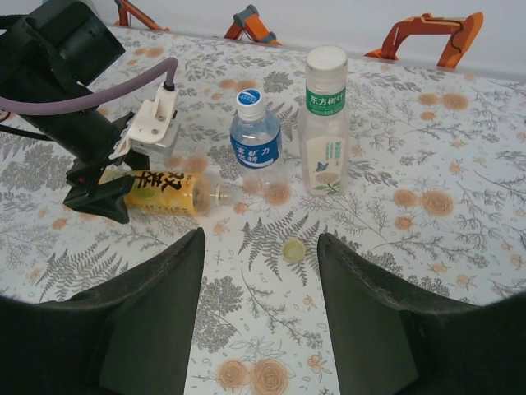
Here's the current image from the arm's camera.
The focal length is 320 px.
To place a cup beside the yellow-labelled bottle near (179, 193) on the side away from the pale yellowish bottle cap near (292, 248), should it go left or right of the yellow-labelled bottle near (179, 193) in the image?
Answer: Left
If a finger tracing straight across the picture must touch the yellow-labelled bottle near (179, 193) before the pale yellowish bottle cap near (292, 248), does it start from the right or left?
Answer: Left
